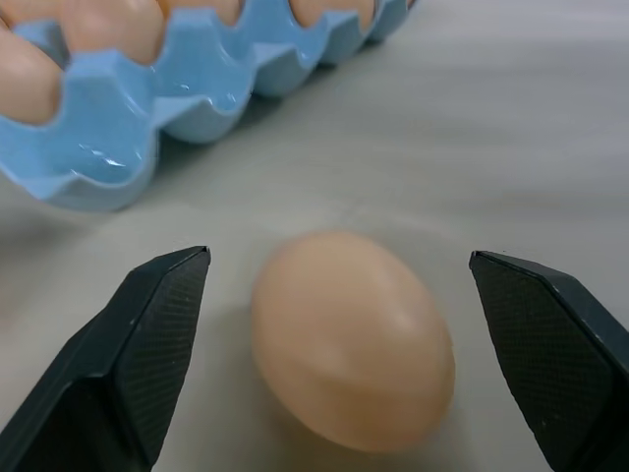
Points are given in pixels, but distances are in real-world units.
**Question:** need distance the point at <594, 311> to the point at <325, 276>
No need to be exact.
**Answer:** approx. 0.06 metres

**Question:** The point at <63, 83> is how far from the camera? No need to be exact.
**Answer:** approx. 0.14 metres

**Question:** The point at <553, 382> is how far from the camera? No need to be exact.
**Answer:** approx. 0.07 metres

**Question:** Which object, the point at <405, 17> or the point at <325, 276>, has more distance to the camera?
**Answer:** the point at <405, 17>

